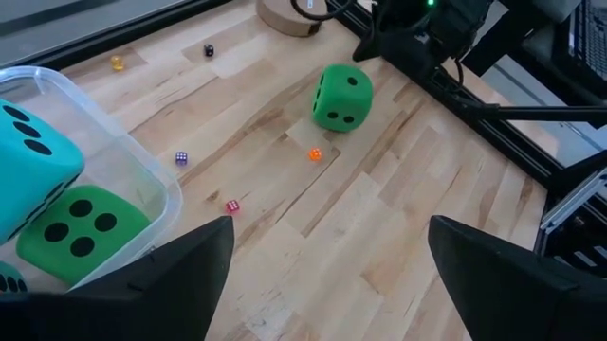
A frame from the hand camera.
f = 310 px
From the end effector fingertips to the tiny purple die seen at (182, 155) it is 0.341 m.
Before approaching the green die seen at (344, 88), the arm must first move 0.044 m to the right and 0.019 m up.
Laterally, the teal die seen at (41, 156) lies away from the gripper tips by 0.185 m to the left.
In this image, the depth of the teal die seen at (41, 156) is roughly 0.200 m.
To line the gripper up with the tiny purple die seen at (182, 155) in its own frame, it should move 0.173 m to the left and 0.060 m down.
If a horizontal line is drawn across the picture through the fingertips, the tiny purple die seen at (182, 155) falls above it.
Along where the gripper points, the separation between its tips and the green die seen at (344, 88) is 0.365 m.
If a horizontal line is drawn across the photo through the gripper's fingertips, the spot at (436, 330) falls below it.
